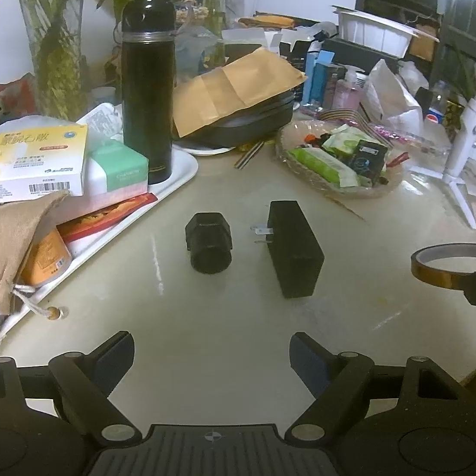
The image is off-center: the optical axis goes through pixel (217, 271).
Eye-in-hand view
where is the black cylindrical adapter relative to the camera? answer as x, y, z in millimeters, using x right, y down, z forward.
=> (-1, -13, 288)
